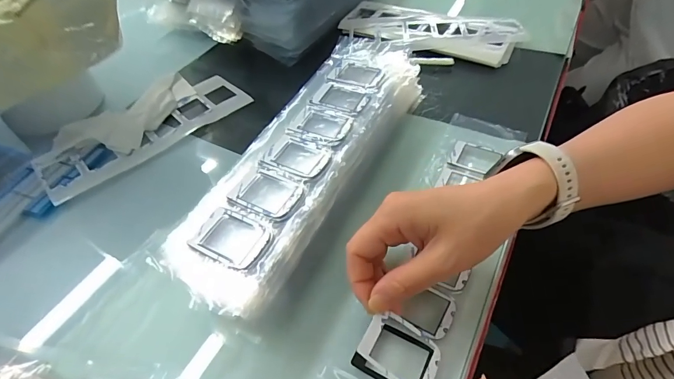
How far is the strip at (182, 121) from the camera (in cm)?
43.9
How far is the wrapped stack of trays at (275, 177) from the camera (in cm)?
33.7
